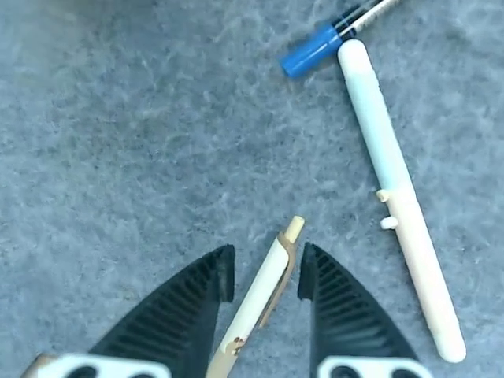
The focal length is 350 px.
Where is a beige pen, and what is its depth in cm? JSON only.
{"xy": [264, 296], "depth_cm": 16.7}
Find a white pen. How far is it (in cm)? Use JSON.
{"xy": [394, 189], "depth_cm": 14.7}
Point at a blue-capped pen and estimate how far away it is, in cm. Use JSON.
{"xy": [313, 51], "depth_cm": 14.7}
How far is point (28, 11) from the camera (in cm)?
18.4
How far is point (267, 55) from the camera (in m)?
0.157
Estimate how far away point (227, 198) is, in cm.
17.1
